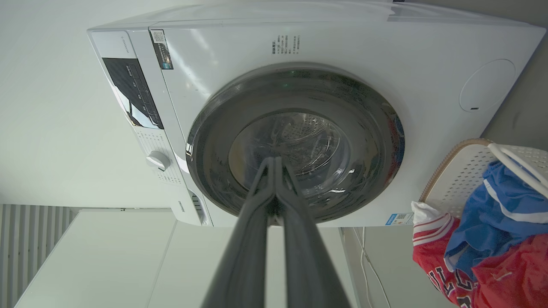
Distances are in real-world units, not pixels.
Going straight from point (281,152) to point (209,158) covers 7.4 inches.
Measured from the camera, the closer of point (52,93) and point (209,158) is point (209,158).
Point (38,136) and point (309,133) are 65.8 inches apart.
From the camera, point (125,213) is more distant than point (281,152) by 44.6 inches.
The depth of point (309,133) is 20.9 inches.
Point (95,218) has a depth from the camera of 64.9 inches.
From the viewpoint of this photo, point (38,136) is 48.1 inches away.
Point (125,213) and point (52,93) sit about 40.8 inches from each other.
